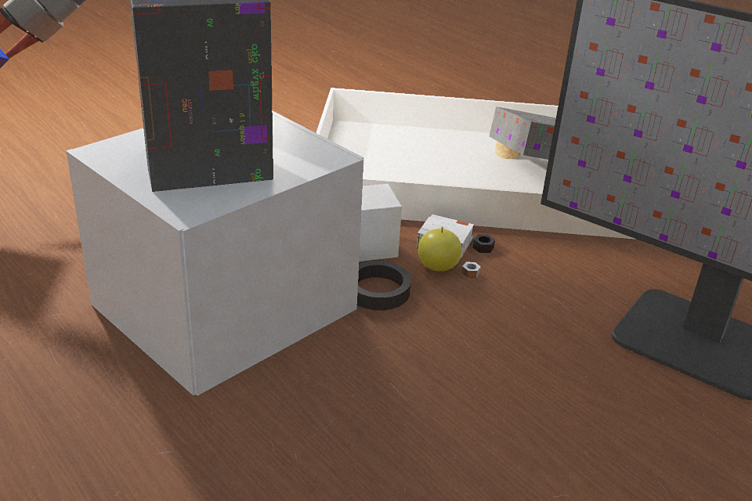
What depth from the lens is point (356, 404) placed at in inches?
43.87

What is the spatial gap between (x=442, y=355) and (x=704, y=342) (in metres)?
0.390

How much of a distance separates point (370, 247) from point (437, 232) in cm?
11.3

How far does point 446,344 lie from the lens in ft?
4.027

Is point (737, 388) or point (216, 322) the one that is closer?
point (216, 322)

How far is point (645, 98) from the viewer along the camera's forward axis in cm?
114.7

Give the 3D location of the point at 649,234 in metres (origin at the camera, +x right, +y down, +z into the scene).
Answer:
(0.396, -0.023, 1.229)

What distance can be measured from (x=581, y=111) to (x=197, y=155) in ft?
1.791

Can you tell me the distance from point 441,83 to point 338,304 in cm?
98.5

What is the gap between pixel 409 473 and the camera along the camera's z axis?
101.9cm

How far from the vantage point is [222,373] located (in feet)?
3.706

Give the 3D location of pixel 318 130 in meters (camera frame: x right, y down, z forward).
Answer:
(-0.111, -0.232, 1.639)

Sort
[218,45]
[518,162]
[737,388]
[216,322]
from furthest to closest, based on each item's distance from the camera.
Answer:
[518,162] > [737,388] > [216,322] > [218,45]

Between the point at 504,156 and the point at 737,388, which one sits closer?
the point at 737,388

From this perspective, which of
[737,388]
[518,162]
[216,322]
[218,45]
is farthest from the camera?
[518,162]

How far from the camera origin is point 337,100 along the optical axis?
182.9 centimetres

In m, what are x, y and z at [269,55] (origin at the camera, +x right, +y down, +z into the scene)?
(-0.125, -0.230, 0.998)

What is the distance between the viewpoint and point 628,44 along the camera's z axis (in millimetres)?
1130

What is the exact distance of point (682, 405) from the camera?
1.145 meters

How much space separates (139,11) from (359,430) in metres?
0.563

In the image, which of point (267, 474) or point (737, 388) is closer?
point (267, 474)

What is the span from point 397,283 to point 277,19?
1.329 metres

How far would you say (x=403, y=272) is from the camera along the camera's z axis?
1336 millimetres
